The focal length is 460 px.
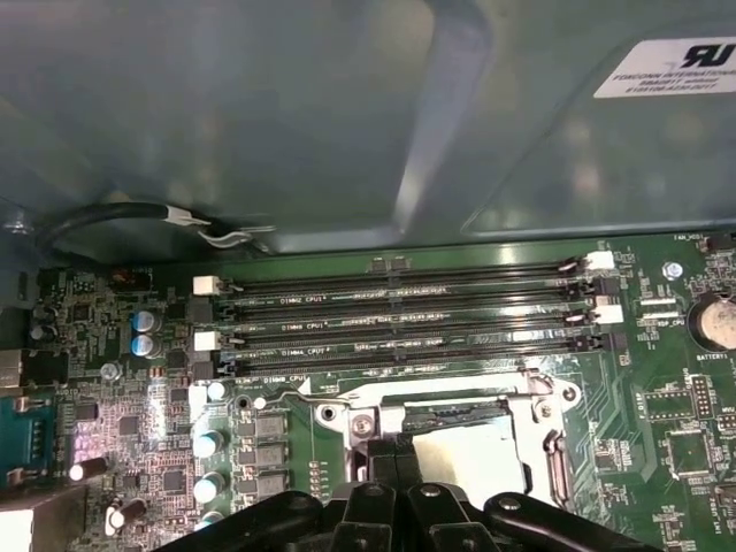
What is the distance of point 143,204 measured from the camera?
13.1cm

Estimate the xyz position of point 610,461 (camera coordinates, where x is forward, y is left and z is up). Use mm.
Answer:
(174, -94, -70)

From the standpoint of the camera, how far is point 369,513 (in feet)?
0.322

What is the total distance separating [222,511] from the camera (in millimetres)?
166

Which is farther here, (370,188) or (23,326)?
(23,326)

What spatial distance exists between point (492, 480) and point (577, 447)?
0.038 meters

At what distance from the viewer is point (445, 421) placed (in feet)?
0.553

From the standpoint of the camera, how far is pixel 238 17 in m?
0.067

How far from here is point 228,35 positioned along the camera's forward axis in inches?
2.76

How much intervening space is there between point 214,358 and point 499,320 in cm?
10.9

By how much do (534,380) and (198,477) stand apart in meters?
0.132

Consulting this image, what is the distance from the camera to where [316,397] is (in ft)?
0.572

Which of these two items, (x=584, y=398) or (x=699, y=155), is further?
(x=584, y=398)

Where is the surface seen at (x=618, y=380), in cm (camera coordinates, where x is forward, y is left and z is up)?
(18.1, -10.1, -4.0)

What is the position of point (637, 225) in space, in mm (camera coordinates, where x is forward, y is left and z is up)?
(186, -111, 22)

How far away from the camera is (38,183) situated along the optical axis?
0.110 m

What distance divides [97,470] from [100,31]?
0.502 feet

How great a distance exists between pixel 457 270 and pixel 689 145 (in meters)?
0.089

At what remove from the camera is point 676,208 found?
168 millimetres

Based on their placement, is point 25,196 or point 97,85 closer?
point 97,85

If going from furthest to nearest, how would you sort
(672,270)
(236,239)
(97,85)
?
(672,270) > (236,239) > (97,85)

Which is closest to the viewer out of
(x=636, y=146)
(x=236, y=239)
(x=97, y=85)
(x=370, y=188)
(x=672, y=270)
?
(x=97, y=85)

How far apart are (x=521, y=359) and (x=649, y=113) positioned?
0.348 feet
